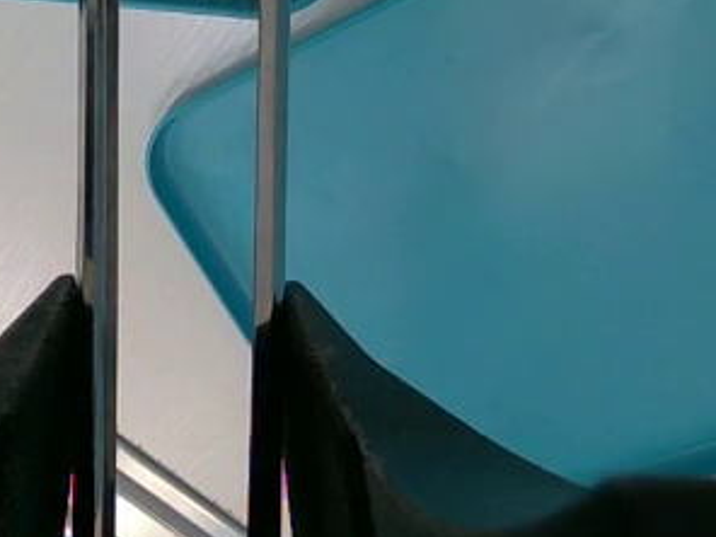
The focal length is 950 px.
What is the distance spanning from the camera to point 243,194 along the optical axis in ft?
0.972

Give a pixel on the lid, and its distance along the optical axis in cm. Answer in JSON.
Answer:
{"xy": [581, 160], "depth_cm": 28.5}

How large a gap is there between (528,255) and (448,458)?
8.75 inches

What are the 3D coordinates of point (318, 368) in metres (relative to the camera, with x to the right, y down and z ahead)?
(-0.005, 0.011, 0.106)

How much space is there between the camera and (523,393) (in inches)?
12.90

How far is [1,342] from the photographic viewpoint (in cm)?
11.0

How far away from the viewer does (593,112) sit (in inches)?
10.91

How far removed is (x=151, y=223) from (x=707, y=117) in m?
0.167

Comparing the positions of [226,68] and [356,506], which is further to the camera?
[226,68]

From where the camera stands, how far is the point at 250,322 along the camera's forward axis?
1.036ft

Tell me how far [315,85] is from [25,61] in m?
0.090

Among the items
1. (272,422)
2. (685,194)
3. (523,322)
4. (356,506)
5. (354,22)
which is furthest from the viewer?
(523,322)

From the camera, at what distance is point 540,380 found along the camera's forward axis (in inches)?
12.78

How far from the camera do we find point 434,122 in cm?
28.1

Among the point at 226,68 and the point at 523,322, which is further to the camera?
the point at 523,322

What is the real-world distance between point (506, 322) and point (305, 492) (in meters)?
0.213

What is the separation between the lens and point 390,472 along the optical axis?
78 millimetres

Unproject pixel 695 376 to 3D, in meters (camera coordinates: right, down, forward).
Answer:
(0.103, 0.033, 0.320)
